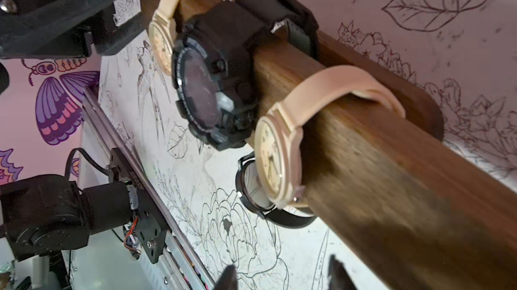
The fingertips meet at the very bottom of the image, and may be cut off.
| fingertips to the beige watch at x=279, y=128 along approach axis | 1.1 in. |
| measured fingertip distance to the black watch at x=220, y=37 | 3.5 in. |
| in-plane offset from the gripper axis to the beige watch at x=279, y=128 | Left by 0.1 in / up by 1.6 in. |
